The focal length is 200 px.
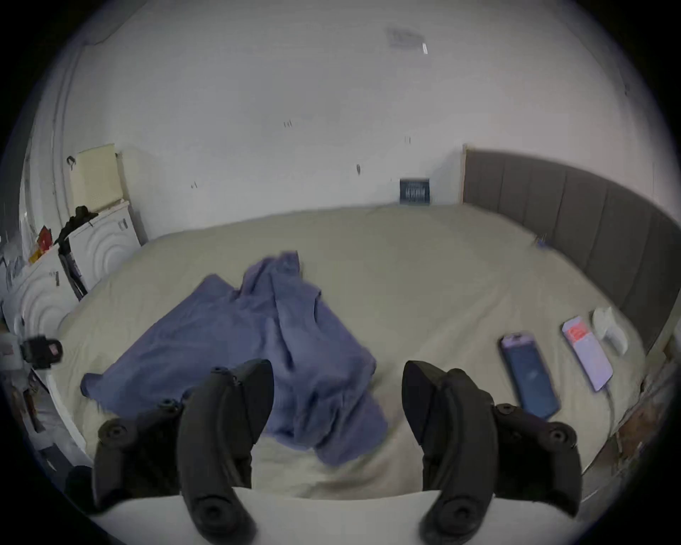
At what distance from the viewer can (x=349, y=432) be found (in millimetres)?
144

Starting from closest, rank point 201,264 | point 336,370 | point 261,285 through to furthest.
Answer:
point 336,370 → point 261,285 → point 201,264

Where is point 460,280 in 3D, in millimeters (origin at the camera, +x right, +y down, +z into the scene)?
(248, 15, 368)

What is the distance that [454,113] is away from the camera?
29.95 inches

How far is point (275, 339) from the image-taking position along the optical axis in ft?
0.787

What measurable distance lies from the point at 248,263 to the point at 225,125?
88.5cm

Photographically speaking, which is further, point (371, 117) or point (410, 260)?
point (371, 117)

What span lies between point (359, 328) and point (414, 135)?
1.037 meters

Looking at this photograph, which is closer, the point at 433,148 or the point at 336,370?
the point at 336,370

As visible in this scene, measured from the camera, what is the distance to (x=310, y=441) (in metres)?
0.137

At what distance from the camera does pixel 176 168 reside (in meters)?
0.849

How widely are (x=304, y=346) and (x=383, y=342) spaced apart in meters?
0.116

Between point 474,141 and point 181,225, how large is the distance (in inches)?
75.05

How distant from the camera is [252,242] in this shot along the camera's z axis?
65.6cm

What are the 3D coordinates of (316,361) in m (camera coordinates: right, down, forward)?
(-0.026, 0.096, 0.205)

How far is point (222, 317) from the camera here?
316mm

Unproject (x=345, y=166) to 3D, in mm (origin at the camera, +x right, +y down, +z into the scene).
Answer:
(27, -545, 944)

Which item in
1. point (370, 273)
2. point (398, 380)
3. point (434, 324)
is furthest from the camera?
point (370, 273)

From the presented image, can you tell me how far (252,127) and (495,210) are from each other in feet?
4.006

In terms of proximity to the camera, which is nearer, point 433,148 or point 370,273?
point 370,273

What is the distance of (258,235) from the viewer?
0.721m

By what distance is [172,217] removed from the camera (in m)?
1.008

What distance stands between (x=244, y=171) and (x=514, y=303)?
1.225m
